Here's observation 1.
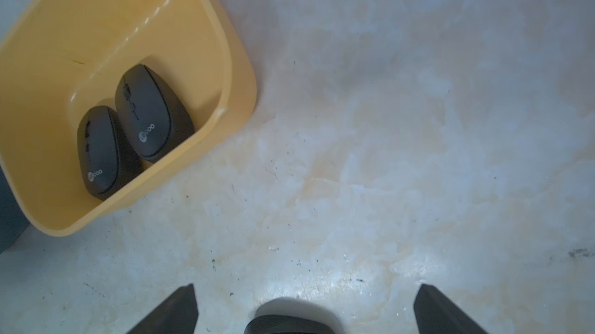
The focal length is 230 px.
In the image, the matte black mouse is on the left.
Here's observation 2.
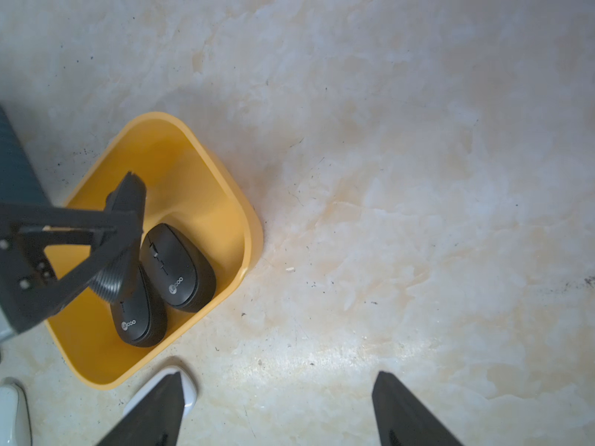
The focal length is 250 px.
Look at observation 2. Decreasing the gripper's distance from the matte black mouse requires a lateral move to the left.
